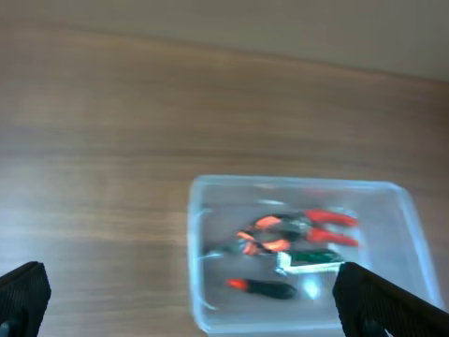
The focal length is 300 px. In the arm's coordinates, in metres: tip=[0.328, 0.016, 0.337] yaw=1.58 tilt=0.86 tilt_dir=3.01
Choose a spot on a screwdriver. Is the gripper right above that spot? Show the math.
Screwdriver: at (275, 289)
Spot straight below the gripper: (151, 290)
Error right in the picture ~ 0.177 m
Error up in the picture ~ 0.003 m
Picture right, in the arm's axes = (cos(yaw), sin(yaw)) = (cos(1.58), sin(1.58)) = (-0.009, 1.000)
Picture up, in the arm's axes = (-sin(yaw), cos(yaw)) = (-1.000, -0.009)
Move = error right * picture right + error up * picture up = 0.177 * (-0.009, 1.000) + 0.003 * (-1.000, -0.009) = (-0.005, 0.177) m
Target = tip + move = (0.328, 0.016) + (-0.005, 0.177) = (0.323, 0.193) m
Distance to move = sqrt((-0.005)**2 + 0.177**2) = 0.177 m
Lined up (within 0.02 m)? 0.177 >= 0.02, so no
